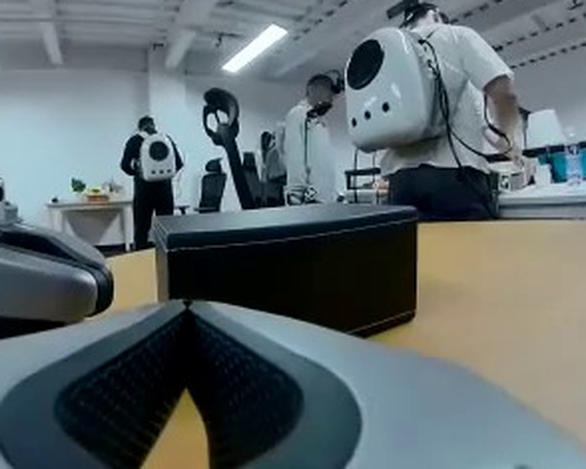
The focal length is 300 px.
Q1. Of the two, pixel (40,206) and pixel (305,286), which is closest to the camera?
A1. pixel (305,286)

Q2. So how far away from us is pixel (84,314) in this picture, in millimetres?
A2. 112 mm

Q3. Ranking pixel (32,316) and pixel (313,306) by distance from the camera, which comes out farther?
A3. pixel (313,306)

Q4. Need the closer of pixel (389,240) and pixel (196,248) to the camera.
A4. pixel (196,248)

